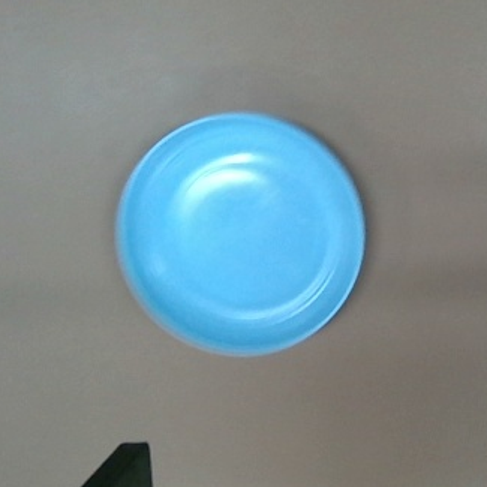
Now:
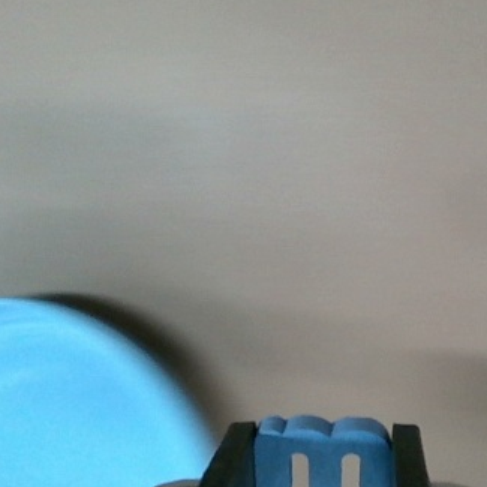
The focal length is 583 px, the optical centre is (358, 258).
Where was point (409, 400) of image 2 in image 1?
[444, 137]
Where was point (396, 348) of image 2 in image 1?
[434, 110]
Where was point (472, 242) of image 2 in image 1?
[465, 46]
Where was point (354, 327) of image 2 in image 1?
[410, 103]
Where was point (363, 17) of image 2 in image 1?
out of view
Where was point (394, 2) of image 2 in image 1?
out of view
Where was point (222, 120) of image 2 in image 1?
out of view
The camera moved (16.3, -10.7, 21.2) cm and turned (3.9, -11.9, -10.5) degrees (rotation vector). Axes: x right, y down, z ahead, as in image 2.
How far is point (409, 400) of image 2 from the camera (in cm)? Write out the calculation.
Same point in image 1: (444, 137)
Lens distortion: small
Without the rotation = (444, 137) rotated by (-3.9, 11.9, 10.5) degrees = (590, 202)
Disparity in y = 202 - 400 = -198 px
Pixels from centre = 202 - 258 = -56 px
Depth = (focal length * move down - pixels from centre * move ahead) / disparity = (583 * (-10.7) - (-56) * 21.2) / (-198) = (-6238.1 - (-1187.2)) / (-198) = -5050.9 / (-198) = 25.5 cm
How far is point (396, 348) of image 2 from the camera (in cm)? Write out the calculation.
Same point in image 1: (434, 110)
Lens distortion: small
Without the rotation = (434, 110) rotated by (-3.9, 11.9, 10.5) degrees = (584, 173)
Disparity in x = 584 - 396 = 188 px
Pixels from centre = 584 - 358 = 226 px
Depth = (focal length * move right - pixels from centre * move ahead) / disparity = (583 * 16.3 - 226 * 21.2) / 188 = (9502.9 - 4791.2) / 188 = 4711.7 / 188 = 25.1 cm
